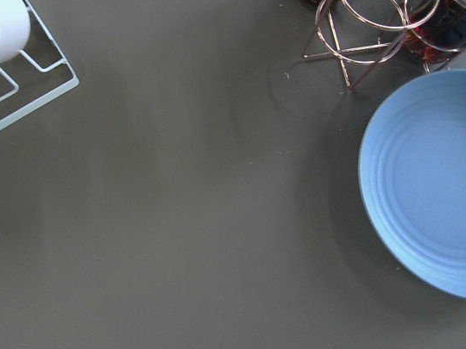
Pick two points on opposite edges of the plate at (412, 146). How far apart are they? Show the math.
Actual size ≈ 19.0 cm
Edge pixels: (412, 80), (412, 271)
Apparent size = 271 - 80 = 191 px
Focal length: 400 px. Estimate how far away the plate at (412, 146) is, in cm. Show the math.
Depth = focal length · actual size / apparent size = 400 · 19.0 / 191 = 39.8 cm
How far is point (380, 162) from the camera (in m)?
0.403
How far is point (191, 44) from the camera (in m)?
0.445
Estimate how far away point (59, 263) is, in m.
0.395
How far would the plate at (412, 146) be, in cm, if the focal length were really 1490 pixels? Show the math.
Depth = focal length · actual size / apparent size = 1490 · 19.0 / 191 = 148.2 cm
